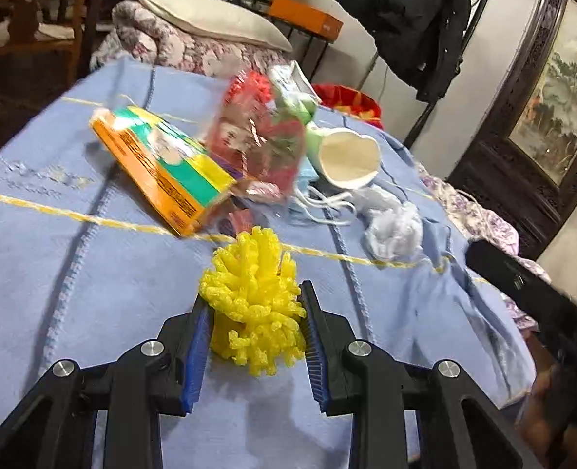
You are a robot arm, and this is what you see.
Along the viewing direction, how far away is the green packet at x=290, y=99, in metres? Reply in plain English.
Relative to the camera, the green packet at x=290, y=99 sits at a depth of 0.181 metres.

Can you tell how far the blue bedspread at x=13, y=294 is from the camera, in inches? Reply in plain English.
The range from the camera to the blue bedspread at x=13, y=294 is 3.5 inches.

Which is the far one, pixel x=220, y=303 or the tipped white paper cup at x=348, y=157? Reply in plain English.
From the camera's viewpoint, the farther of pixel x=220, y=303 and the tipped white paper cup at x=348, y=157 is the tipped white paper cup at x=348, y=157.

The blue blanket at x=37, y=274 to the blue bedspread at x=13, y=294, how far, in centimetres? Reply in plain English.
From the blue blanket at x=37, y=274 to the blue bedspread at x=13, y=294 it is 1.7 centimetres.

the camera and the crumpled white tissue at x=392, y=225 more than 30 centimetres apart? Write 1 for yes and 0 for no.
0

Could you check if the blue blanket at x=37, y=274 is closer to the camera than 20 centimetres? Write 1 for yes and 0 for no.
1

